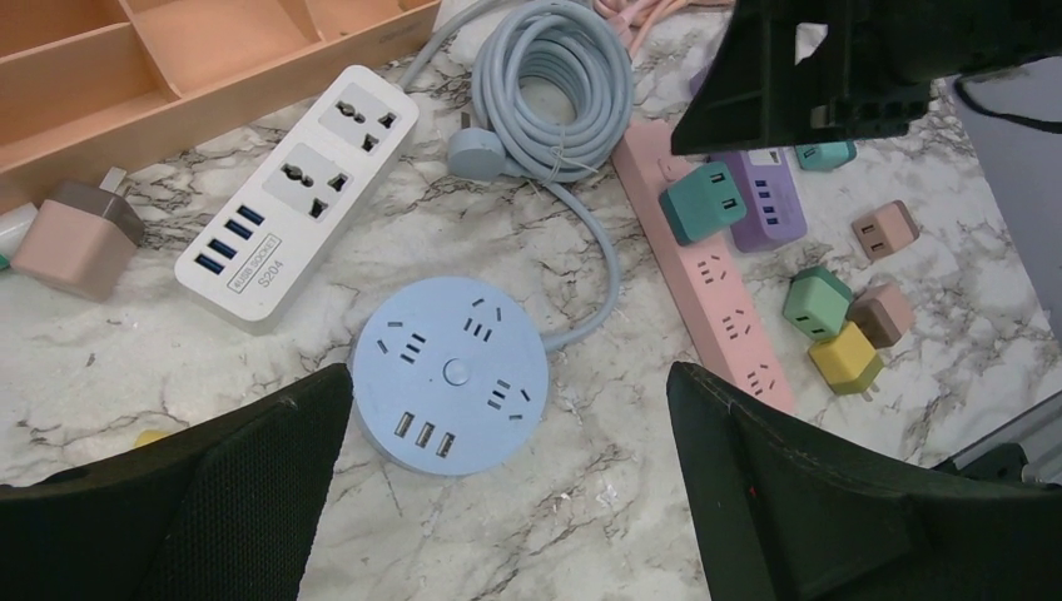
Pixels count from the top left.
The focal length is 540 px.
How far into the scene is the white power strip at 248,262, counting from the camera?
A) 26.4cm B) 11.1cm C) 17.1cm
A) 26.4cm
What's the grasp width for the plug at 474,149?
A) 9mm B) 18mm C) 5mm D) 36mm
D) 36mm
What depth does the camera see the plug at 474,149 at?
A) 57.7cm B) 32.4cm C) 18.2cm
B) 32.4cm
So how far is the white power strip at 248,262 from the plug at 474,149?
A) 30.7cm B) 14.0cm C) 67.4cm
B) 14.0cm
